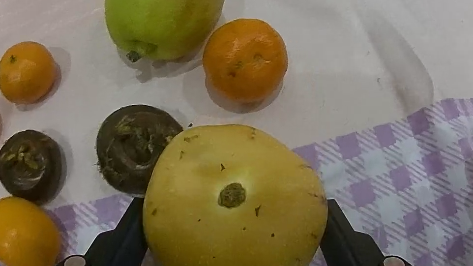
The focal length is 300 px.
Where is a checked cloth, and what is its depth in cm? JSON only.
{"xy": [404, 185], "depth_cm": 14.3}
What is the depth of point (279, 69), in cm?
14.0
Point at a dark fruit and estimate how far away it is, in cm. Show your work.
Position in the image: (136, 148)
Edge pixels: (108, 183), (154, 107)
Size in the image = sqrt((154 - 108)**2 + (183 - 107)**2) = 89 px
True size ~ 4.0 cm
Distance = focal length * true size / size in the image = 300 * 4.0 / 89 = 13.5 cm
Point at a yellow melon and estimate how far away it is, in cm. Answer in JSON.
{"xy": [235, 212], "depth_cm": 9.0}
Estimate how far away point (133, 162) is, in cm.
12.3
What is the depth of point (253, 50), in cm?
13.4
